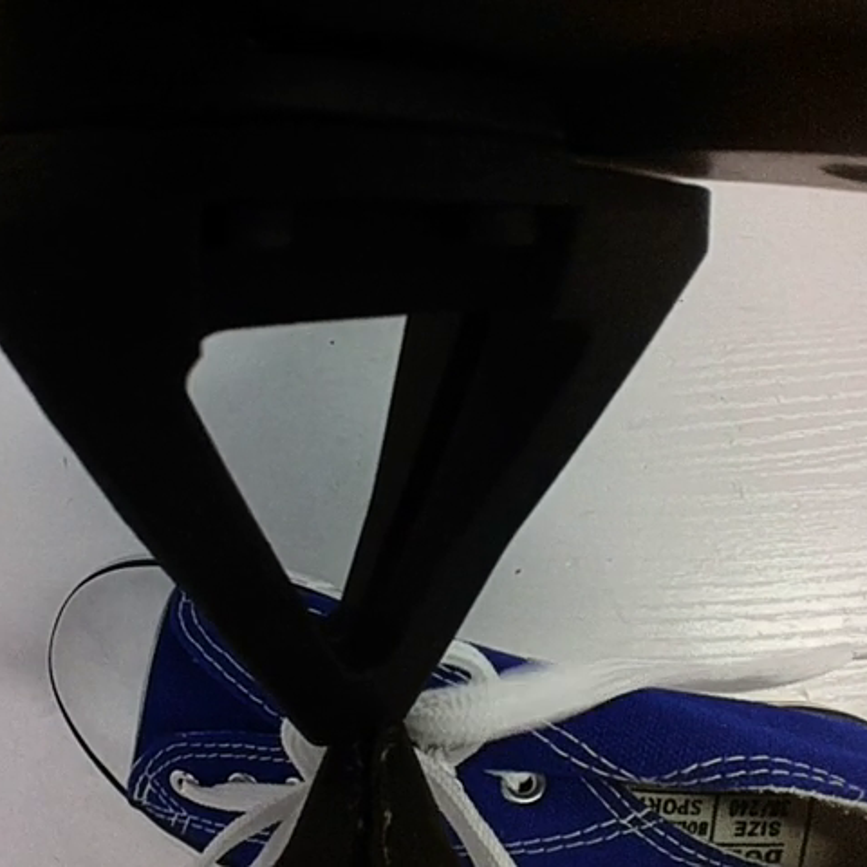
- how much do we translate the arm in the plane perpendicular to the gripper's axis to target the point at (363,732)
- left 0.2 cm / up 0.9 cm
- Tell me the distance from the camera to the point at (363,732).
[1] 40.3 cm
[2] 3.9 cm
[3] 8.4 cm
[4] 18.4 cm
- 3
